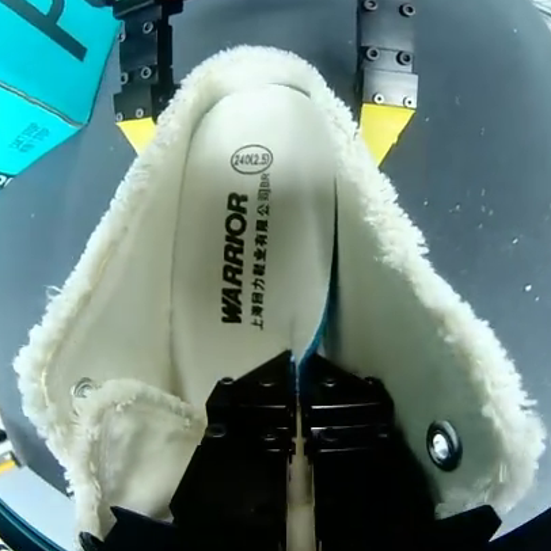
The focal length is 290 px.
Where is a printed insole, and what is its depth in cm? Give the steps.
Location: (254, 242)
Edge pixels: (176, 239), (331, 254)
Size in the image = sqrt((331 - 176)**2 + (254 - 239)**2) = 156 px
Actual size ~ 5.5 cm
Depth = focal length * actual size / size in the image = 290 * 5.5 / 156 = 10.2 cm
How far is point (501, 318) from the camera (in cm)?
11.1
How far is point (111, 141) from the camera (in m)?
0.150
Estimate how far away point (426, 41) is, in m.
0.122
